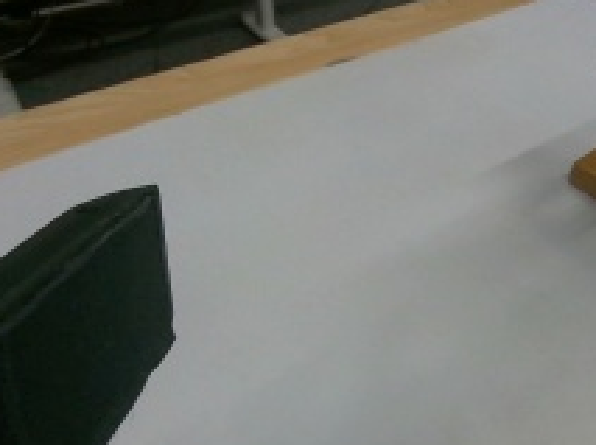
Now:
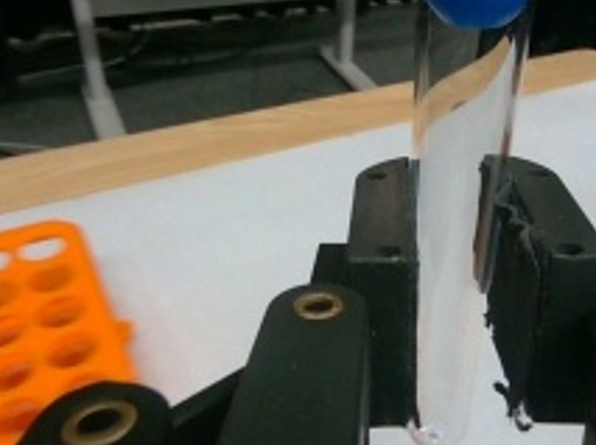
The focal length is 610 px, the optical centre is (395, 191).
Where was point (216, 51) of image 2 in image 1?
[130, 30]
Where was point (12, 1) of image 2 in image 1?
out of view
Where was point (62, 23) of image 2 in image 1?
out of view
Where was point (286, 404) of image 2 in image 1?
on the gripper
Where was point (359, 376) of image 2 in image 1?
on the gripper
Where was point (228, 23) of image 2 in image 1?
out of view
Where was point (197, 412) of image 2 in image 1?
on the gripper
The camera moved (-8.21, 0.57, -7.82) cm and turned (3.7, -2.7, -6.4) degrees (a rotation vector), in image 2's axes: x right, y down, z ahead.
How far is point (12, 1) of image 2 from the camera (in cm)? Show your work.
In image 1: out of view, so can't triangulate
Estimated depth ~ 178.2 cm
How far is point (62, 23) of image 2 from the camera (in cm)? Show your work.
In image 1: out of view, so can't triangulate
Estimated depth ~ 192.3 cm
